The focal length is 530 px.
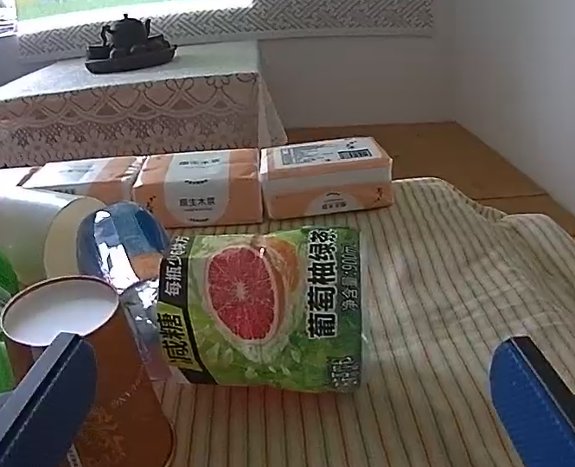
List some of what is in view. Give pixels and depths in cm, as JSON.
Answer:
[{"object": "grapefruit-label bottle", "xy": [267, 305], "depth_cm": 24.2}]

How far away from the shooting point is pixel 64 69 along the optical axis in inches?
55.39

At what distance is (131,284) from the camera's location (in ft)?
0.88

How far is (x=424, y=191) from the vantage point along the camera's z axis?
1.650 feet

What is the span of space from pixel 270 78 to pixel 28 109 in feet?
3.01

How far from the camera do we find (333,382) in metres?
0.25

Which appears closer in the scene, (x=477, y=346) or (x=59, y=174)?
(x=477, y=346)

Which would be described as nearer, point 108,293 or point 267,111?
point 108,293

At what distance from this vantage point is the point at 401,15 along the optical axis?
1727 mm

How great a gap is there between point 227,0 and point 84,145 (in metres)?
0.83

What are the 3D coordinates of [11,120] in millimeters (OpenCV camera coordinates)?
(-647, -254, 1111)

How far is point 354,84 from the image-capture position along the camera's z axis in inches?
71.98

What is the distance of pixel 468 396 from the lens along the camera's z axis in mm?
259

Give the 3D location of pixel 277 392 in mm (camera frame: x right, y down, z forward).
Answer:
(-6, 88, 286)

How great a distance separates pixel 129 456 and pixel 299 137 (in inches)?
63.71

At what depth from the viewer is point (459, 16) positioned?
1.69 meters

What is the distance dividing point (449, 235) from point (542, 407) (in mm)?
352
